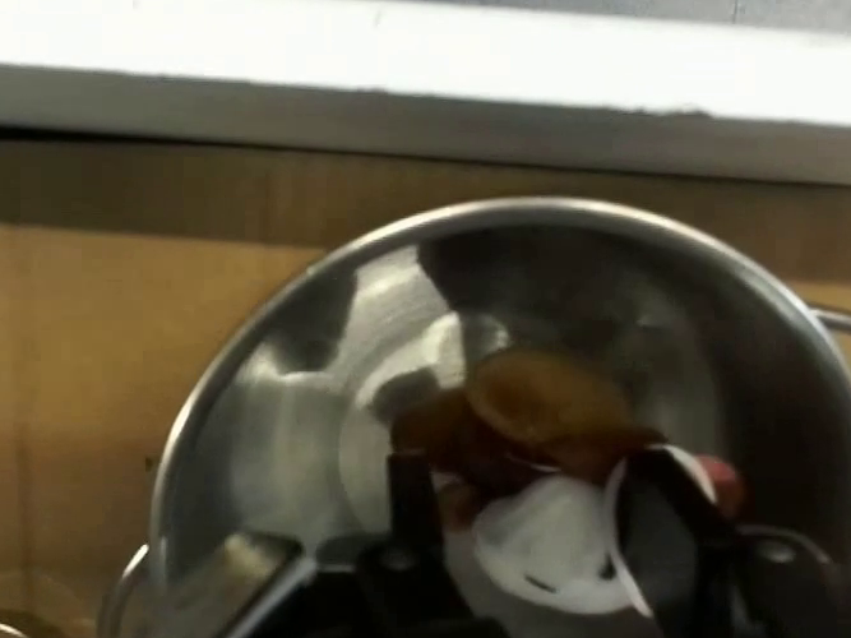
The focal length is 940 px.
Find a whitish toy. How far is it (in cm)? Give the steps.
Pixel: (542, 546)
Edges: (528, 488), (560, 608)
Span in pixels = √((560 - 528)² + (608 - 488)²) = 124 px
True span ≈ 2.3 cm
Distance from the camera = focal length · true span / span in pixels = 940 · 2.3 / 124 = 17.4 cm
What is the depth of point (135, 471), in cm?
20.6
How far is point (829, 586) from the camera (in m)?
0.112
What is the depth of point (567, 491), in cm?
16.7
